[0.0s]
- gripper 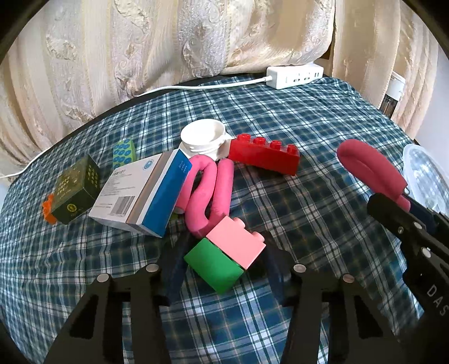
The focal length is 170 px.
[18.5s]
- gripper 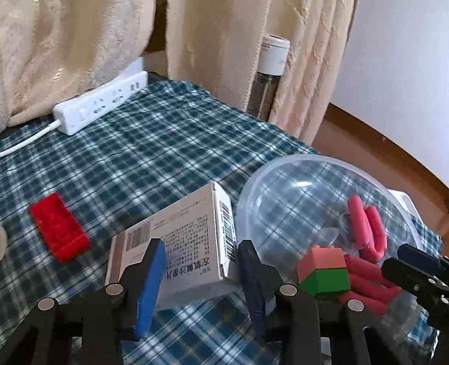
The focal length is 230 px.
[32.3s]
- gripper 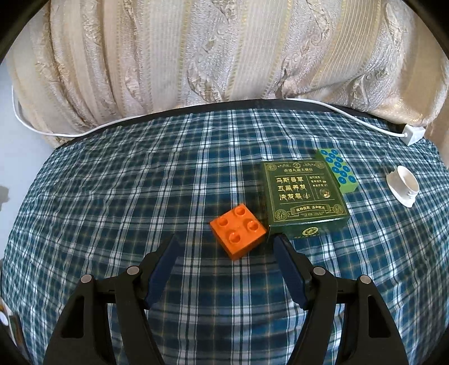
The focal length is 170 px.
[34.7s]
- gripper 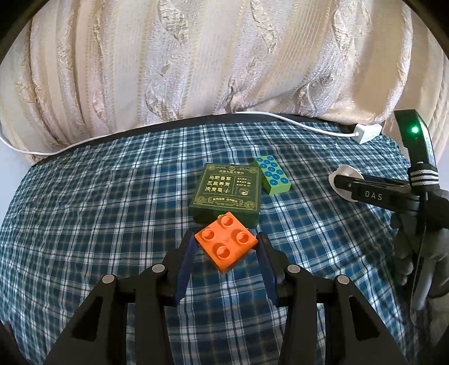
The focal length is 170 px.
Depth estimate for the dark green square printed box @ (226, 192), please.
16.7 cm
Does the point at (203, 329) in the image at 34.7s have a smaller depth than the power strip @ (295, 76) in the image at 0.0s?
yes
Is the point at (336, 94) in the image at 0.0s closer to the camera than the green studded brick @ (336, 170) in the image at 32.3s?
no
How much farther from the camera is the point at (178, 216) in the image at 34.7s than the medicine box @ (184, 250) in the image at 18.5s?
6.6 cm
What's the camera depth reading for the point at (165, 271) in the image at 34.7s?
7.1 cm
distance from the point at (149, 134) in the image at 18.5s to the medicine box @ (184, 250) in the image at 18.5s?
22.3 cm
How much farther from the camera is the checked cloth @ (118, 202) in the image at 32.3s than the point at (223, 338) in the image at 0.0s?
8.6 cm
